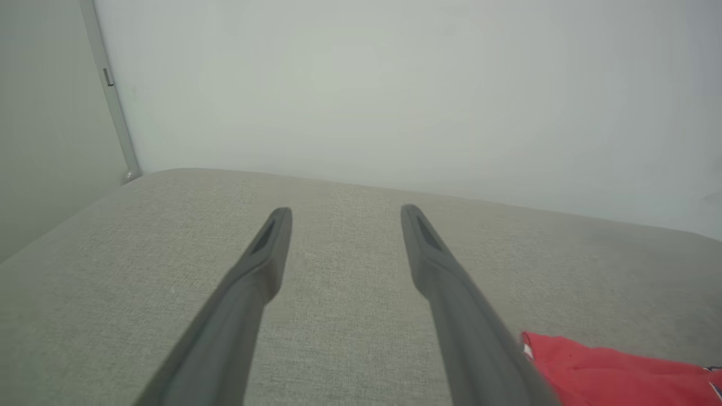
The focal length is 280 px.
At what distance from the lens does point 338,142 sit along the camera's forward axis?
62.0 cm

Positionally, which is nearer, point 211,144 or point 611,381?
point 611,381

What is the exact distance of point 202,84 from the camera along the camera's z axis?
579mm

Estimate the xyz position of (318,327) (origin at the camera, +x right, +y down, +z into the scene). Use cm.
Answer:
(-3.4, 11.2, 22.9)

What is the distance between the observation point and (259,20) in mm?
515

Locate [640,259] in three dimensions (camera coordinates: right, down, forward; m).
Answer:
(0.384, 0.092, 0.362)

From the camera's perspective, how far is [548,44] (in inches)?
19.83

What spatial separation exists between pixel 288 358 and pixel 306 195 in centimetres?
24.7

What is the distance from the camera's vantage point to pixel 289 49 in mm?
536

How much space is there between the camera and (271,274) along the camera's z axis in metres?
0.08

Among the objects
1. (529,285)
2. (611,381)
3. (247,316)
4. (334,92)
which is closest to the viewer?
(247,316)

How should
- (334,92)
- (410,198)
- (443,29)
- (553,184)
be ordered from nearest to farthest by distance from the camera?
(410,198) → (443,29) → (334,92) → (553,184)

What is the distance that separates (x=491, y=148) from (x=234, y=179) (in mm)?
517

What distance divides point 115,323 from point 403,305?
23.8cm

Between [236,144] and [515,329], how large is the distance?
62.7cm

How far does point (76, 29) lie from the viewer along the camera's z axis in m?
0.48

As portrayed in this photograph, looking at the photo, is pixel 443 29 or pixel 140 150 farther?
pixel 140 150

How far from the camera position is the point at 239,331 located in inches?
2.50

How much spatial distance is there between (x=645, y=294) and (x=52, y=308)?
0.59 metres

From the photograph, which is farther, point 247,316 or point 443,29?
point 443,29

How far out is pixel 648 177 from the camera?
0.61m

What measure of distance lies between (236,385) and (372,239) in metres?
0.28

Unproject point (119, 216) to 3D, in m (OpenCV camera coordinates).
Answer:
(-0.297, 0.030, 0.334)
